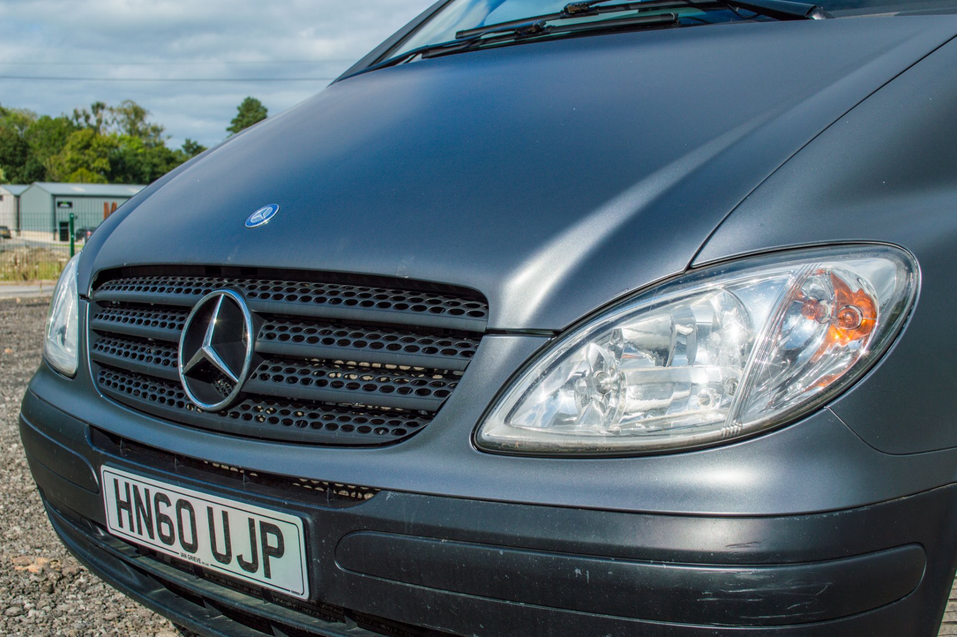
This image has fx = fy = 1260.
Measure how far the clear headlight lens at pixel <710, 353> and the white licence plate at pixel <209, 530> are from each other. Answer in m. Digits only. 0.79
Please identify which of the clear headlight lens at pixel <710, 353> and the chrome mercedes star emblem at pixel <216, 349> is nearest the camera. clear headlight lens
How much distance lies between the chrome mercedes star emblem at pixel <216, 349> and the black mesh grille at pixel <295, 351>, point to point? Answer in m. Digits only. 0.15
